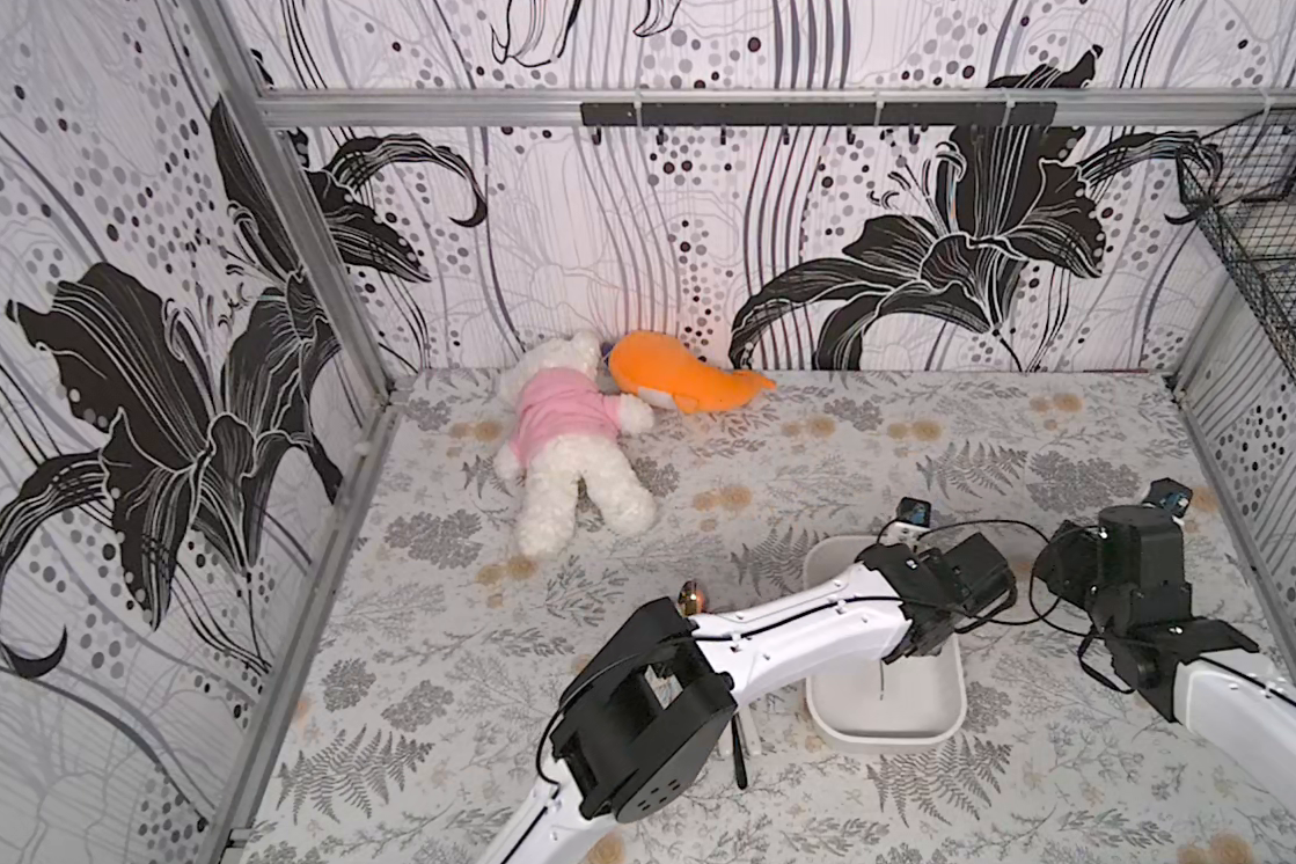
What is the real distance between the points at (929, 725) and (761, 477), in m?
0.39
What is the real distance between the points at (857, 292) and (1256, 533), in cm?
61.6
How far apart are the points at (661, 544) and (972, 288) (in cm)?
55.0
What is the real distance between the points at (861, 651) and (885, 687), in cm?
29.0
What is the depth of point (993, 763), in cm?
88.1
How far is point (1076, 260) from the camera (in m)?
1.13
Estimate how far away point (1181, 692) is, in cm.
61.0
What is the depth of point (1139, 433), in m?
1.18
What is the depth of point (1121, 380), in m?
1.24
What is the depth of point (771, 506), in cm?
109.9
